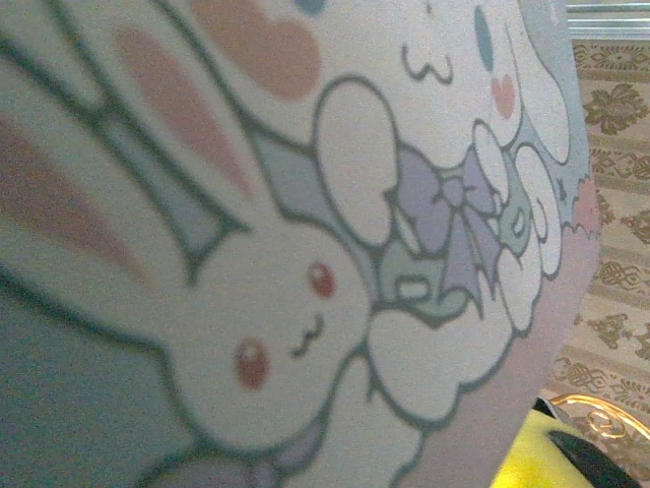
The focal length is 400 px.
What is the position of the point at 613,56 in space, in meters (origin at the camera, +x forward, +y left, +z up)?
(0.525, -0.383, 0.252)

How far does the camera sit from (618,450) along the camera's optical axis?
0.483m

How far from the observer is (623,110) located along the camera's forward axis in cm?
51.4

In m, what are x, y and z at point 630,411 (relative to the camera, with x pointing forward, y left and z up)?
(0.482, -0.372, -0.205)

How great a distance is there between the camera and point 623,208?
0.505 metres

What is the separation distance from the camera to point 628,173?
50.6 centimetres

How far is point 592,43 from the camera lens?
53.6 centimetres

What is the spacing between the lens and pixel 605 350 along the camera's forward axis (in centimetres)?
50.0

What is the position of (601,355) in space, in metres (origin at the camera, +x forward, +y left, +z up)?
(0.501, -0.350, -0.142)

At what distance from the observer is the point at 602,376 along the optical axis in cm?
49.9

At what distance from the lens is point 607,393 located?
495mm

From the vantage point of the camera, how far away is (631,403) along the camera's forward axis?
483mm
